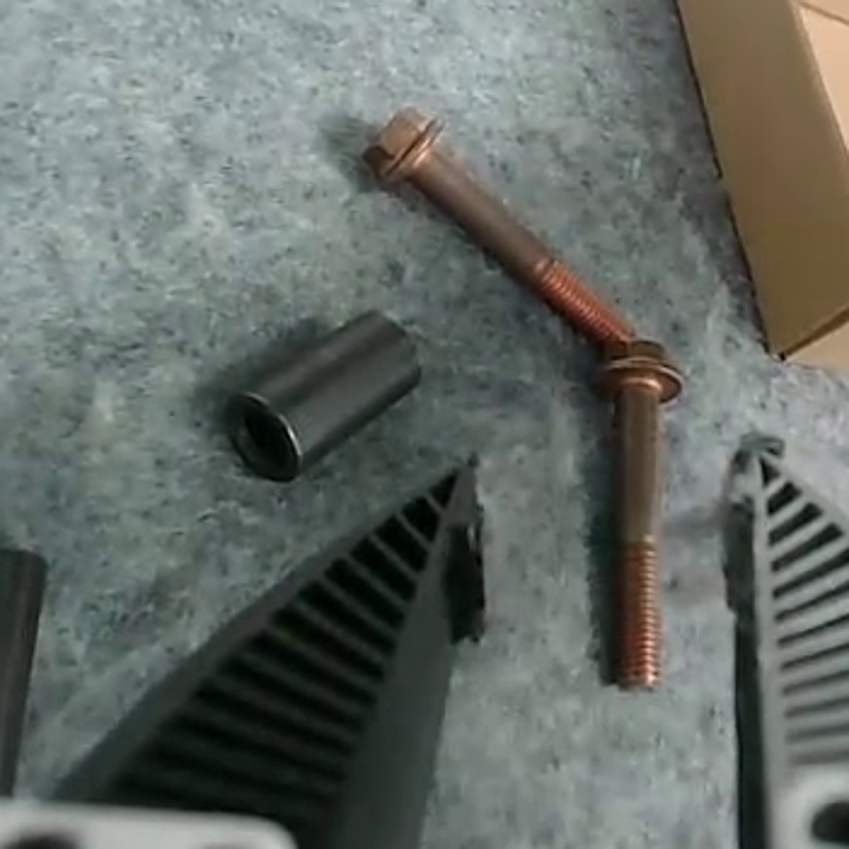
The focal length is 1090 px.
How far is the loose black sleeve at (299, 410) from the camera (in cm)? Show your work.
Actual size ≈ 3.6 cm
Endpoints: (241, 454), (405, 331)
Apparent size = sqrt((405 - 241)^2 + (454 - 331)^2) = 205 px
Distance from the camera = focal length * actual size / apparent size = 1090 * 3.6 / 205 = 19.1 cm
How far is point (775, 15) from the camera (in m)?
0.294
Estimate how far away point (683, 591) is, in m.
0.226
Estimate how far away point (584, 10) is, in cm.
31.0
